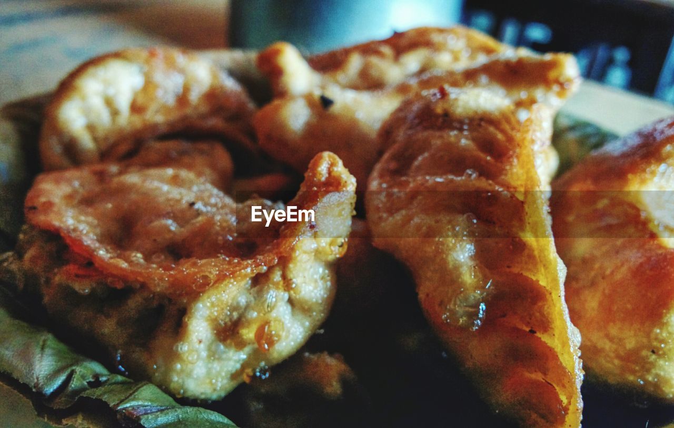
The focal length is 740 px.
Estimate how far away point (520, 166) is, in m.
0.160
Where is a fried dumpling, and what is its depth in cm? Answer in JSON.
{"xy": [184, 266], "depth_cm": 15.3}
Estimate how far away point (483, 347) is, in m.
0.152
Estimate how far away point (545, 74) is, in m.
0.213
